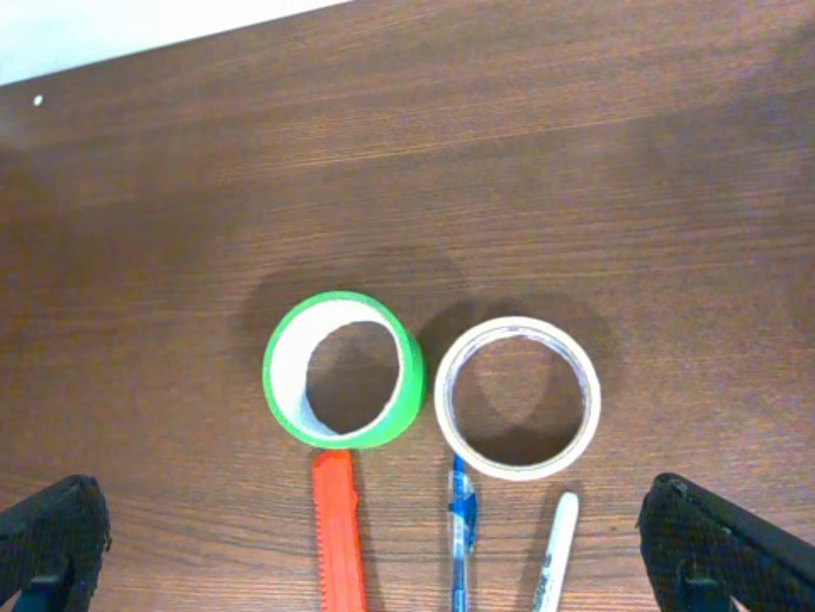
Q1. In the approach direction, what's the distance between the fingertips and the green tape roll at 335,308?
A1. 23.5 centimeters

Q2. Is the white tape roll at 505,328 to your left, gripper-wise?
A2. No

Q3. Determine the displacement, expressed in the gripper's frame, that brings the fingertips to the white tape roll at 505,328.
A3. Right: 7.5 centimeters, then down: 8.3 centimeters, then forward: 21.8 centimeters

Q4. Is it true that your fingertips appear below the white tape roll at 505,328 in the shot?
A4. Yes

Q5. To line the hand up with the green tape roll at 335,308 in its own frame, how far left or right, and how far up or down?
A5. Left: 2.6 centimeters, then down: 7.8 centimeters

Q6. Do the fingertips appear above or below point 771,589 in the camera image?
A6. Above

